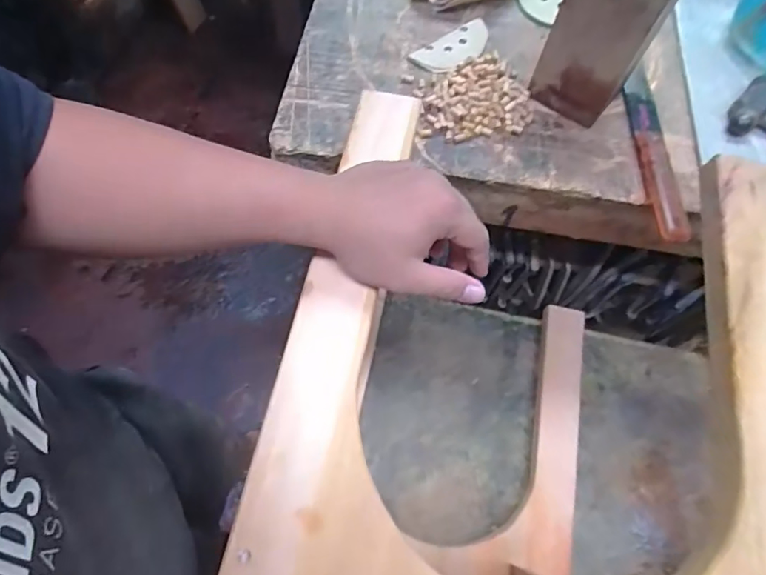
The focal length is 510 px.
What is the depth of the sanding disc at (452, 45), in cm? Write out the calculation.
Edge pixels: (414, 63), (485, 24)
Actual size ≈ 10.9 cm
Size in pixels = √((485 − 414)² + (63 − 24)²) = 81 px
Distance from the camera = focal length × actual size ÷ size in pixels = 510 × 10.9 ÷ 81 = 68.6 cm
